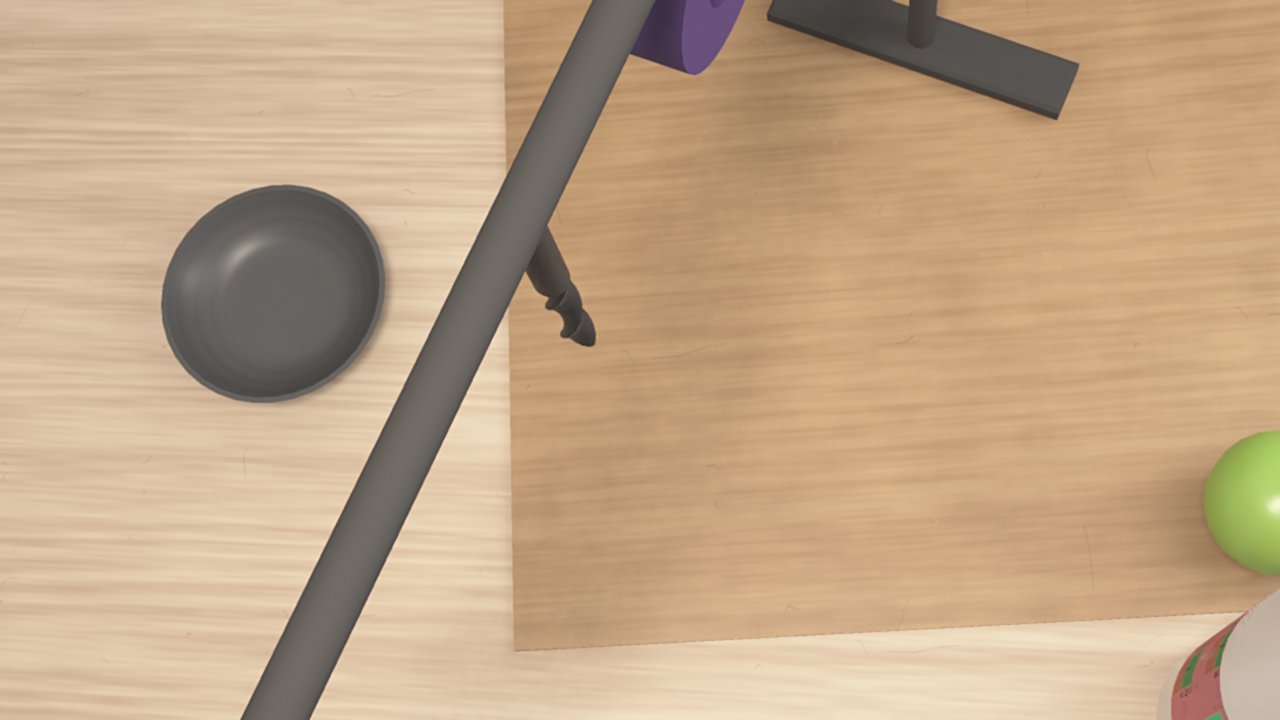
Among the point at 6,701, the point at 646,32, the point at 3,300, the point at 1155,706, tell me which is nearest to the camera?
the point at 646,32

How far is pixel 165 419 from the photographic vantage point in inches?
35.80

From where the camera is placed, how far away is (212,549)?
0.89 m

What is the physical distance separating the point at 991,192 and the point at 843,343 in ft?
0.36

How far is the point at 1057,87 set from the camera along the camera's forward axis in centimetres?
88.8

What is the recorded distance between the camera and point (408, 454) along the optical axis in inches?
15.53

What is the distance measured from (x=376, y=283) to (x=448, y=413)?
50.8 cm

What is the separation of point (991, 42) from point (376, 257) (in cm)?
33.3

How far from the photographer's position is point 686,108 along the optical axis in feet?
3.03

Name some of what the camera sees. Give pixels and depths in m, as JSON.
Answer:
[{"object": "bowl", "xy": [273, 293], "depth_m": 0.918}]

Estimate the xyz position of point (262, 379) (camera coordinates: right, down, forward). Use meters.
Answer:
(-0.193, 0.010, 0.899)

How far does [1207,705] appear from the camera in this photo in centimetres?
69.2

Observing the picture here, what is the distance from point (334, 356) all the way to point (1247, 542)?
1.475 feet

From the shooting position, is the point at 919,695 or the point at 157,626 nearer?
the point at 919,695

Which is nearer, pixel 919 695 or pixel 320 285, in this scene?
pixel 919 695

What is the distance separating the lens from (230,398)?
0.88m

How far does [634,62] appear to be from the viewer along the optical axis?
3.064 feet

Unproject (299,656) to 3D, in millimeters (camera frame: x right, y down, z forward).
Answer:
(-74, 65, 383)
